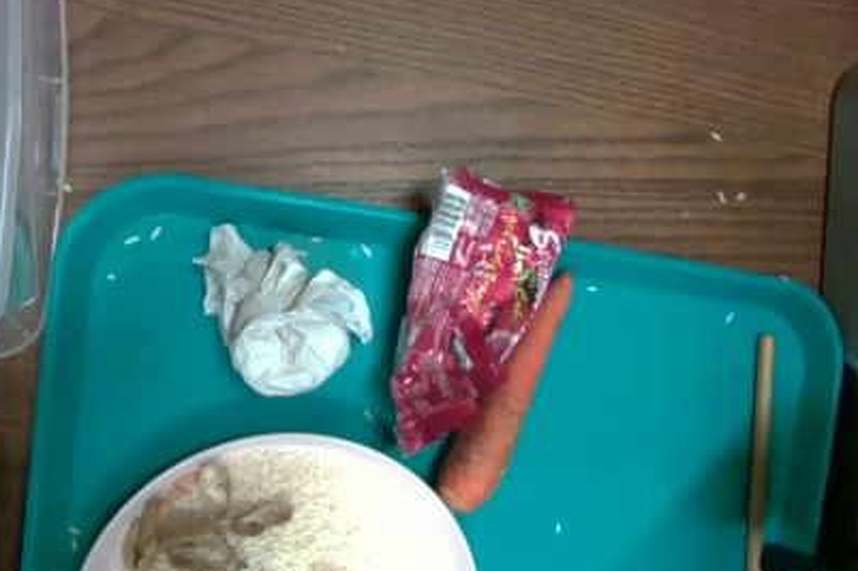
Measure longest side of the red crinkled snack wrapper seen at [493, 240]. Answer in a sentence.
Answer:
The length of the red crinkled snack wrapper seen at [493, 240] is about 12.7 cm.
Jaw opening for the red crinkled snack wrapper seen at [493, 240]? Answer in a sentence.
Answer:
A gripper closing on the red crinkled snack wrapper seen at [493, 240] needs an opening of about 5.7 cm.
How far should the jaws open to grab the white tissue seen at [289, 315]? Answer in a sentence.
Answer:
The true width of the white tissue seen at [289, 315] is 7.1 cm.
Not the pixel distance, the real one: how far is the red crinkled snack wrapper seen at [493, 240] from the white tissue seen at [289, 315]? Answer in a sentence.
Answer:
Going straight from the red crinkled snack wrapper seen at [493, 240] to the white tissue seen at [289, 315] covers 9.8 cm.
